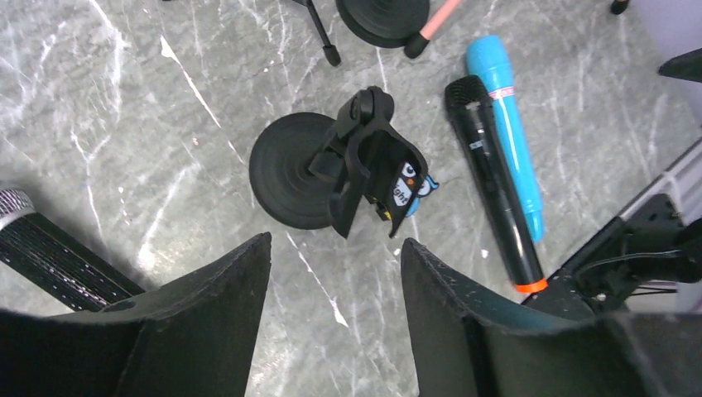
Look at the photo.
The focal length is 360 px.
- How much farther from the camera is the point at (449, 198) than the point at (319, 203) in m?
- Around 0.058 meters.
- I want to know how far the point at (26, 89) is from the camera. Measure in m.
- Around 0.298 meters.
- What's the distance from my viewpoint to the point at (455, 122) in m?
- Around 0.382 meters.
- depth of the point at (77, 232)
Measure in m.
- Around 0.296 meters.
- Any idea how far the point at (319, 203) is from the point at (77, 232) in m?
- Around 0.205 meters.
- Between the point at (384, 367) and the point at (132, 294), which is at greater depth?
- The point at (384, 367).
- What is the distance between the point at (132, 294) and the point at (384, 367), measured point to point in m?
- Around 0.238 meters.
